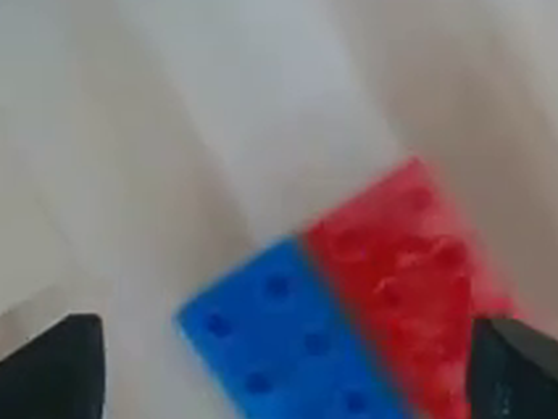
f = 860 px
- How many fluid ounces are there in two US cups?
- There are 16 US fluid ounces in two US cups.
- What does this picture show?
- A blurry close-up shows a blue piece and a red piece with rows of round marks lying side by side on a pale surface, with dark gripper fingers at the lower corners.
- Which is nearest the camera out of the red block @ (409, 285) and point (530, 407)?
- Point (530, 407).
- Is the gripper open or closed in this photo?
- Open, fingers wide apart
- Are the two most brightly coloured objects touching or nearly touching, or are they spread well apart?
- They are side by side, touching or nearly touching.
